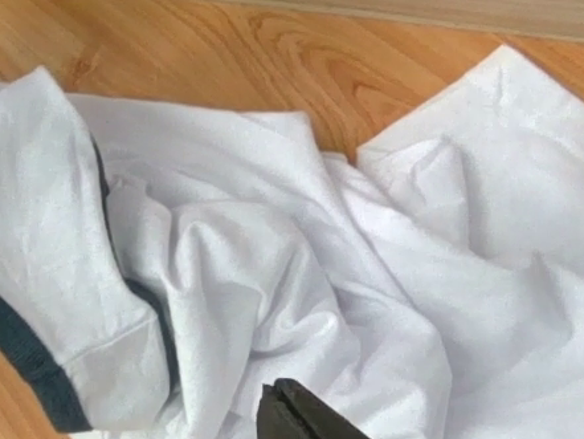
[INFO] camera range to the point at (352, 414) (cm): 34.6
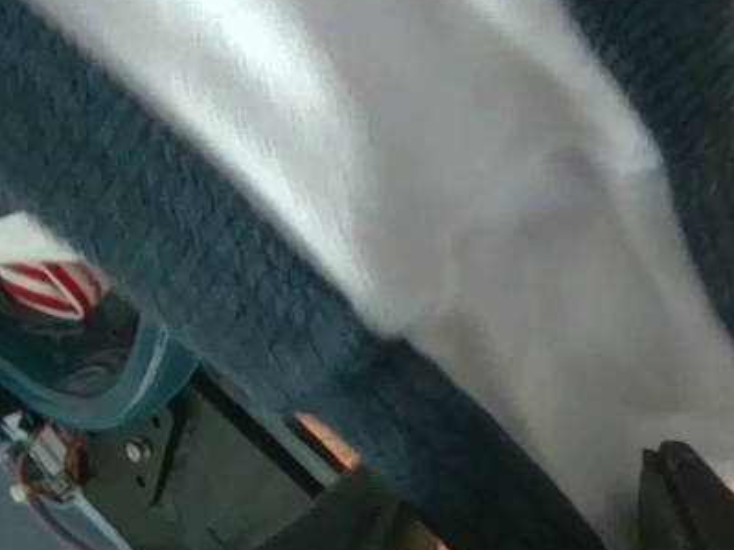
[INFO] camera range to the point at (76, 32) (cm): 10.1
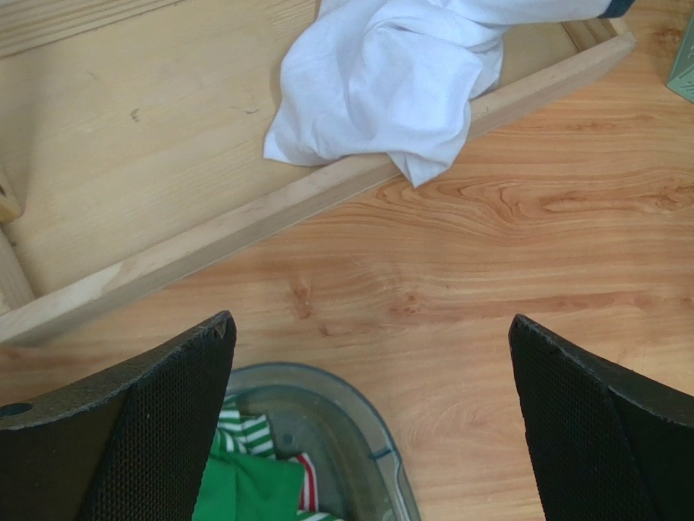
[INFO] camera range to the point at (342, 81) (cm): 36.4
